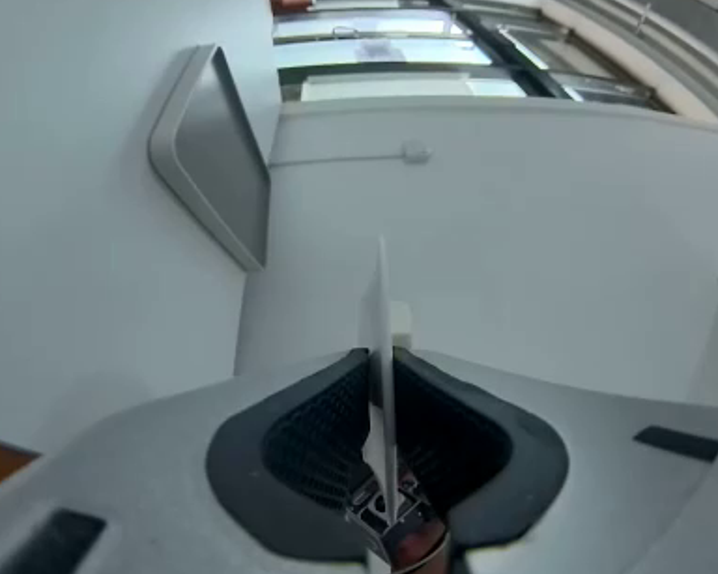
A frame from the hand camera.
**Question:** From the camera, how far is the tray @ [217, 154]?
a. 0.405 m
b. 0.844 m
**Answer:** a.

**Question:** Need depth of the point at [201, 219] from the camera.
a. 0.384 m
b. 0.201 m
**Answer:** a.

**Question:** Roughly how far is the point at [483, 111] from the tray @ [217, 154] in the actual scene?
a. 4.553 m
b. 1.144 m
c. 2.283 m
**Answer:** b.

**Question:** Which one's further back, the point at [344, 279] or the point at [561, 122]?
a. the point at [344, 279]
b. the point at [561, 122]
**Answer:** b.

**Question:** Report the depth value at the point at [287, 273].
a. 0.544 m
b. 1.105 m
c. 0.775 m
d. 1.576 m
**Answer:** c.

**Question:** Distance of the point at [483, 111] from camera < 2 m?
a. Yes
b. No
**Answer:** a.

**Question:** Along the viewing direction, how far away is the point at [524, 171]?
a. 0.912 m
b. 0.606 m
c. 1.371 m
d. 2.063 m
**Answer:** a.

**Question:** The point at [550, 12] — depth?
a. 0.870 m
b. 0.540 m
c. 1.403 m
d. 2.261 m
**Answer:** d.

